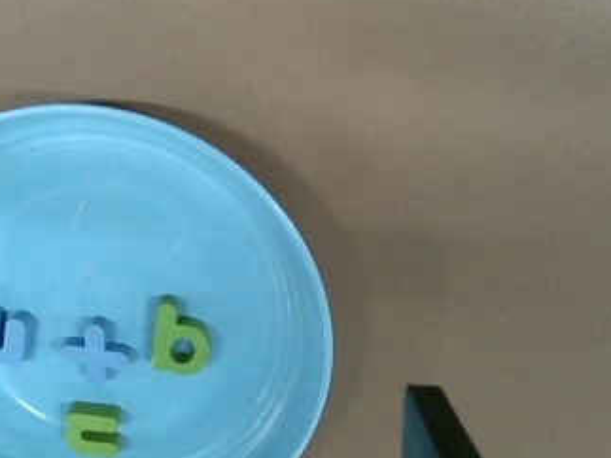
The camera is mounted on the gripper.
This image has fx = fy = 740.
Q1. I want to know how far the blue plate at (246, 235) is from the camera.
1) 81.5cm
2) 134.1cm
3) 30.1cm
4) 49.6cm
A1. 3

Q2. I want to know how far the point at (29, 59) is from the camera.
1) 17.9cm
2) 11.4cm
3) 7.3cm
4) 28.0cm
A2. 4

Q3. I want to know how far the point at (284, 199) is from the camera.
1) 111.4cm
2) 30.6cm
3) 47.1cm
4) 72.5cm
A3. 2

